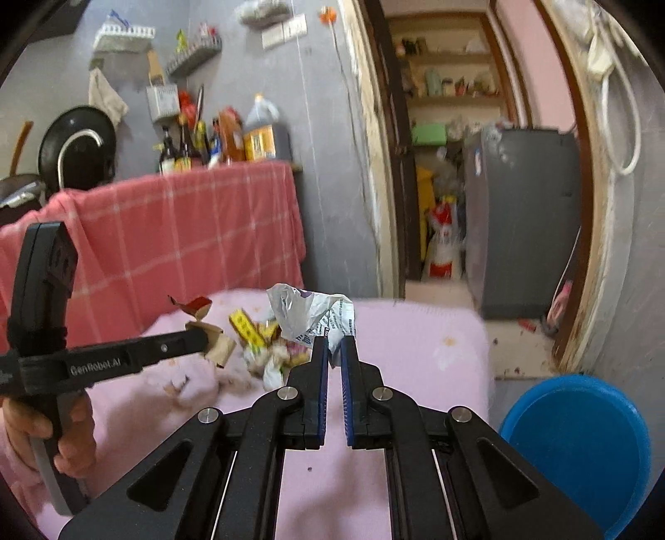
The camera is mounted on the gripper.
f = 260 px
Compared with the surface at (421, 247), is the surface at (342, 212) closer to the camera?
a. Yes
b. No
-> a
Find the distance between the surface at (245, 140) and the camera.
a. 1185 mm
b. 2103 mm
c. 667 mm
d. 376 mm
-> c
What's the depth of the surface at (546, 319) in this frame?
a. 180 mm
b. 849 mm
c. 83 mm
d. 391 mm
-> b
